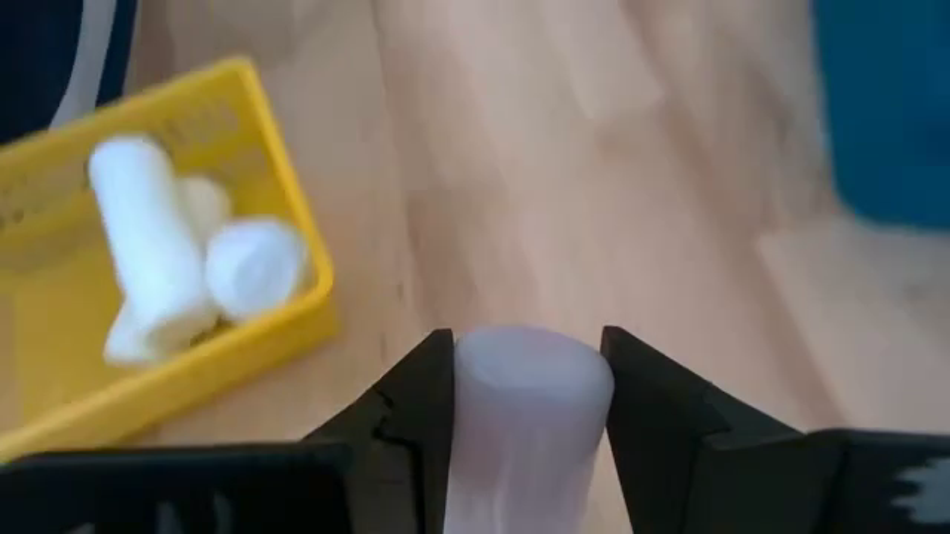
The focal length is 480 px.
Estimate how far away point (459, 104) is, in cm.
24.5
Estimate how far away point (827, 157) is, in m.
0.214
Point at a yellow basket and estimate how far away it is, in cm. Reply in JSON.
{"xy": [51, 284], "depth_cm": 21.4}
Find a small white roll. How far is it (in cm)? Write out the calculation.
Location: (256, 267)
Endpoints: (209, 284), (304, 243)
Apparent span = √((304 - 209)² + (284 - 243)²) = 103 px
Actual span ≈ 3.1 cm
Distance = focal length · actual span / apparent span = 480 · 3.1 / 103 = 14.4 cm
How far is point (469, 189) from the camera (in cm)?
22.3
